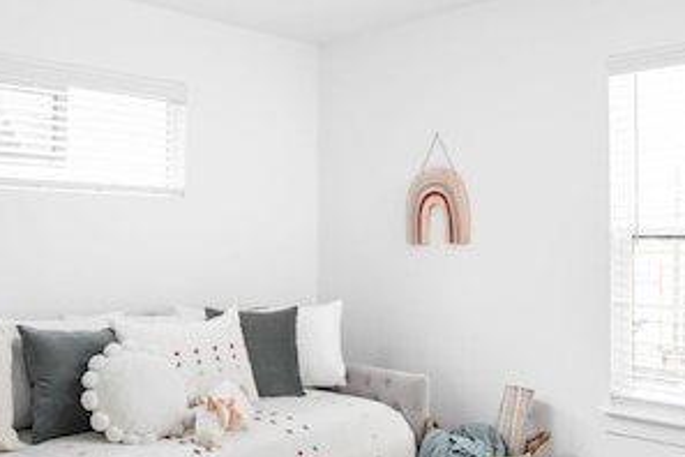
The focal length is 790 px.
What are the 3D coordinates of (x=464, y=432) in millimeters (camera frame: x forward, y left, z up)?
(3559, -545, -923)

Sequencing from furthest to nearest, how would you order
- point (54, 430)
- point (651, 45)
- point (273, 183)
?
point (273, 183), point (651, 45), point (54, 430)

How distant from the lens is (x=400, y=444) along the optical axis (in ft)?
11.2

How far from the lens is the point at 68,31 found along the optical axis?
3.59m

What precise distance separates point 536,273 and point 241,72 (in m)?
1.90

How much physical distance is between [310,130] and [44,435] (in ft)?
8.23

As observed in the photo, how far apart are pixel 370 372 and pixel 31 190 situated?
1.78m

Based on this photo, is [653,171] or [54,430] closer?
[54,430]

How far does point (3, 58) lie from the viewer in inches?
133

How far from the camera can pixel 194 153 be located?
4.10m

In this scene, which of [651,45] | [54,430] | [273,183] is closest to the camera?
[54,430]

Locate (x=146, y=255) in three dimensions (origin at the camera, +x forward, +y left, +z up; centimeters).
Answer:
(385, 97, -13)

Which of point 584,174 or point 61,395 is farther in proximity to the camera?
point 584,174

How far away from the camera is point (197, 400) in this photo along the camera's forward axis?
10.2 ft

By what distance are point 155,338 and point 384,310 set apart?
5.06ft

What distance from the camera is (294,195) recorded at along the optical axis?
15.1 ft

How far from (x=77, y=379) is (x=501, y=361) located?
1.99m

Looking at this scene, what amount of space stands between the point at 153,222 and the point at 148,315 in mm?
462

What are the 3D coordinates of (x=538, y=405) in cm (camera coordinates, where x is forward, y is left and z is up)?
(368, -90, -82)

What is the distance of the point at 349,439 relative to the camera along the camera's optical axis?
3.20m

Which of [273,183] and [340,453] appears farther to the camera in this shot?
[273,183]

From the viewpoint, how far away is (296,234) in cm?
461

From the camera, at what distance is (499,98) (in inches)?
153
